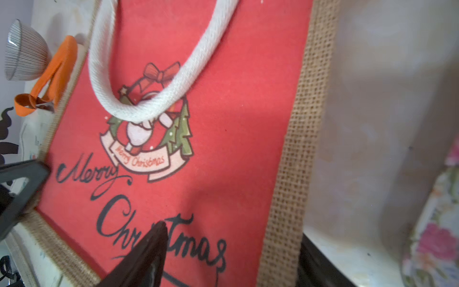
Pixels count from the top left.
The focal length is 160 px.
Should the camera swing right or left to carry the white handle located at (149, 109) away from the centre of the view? right
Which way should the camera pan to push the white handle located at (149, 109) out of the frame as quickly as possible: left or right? right
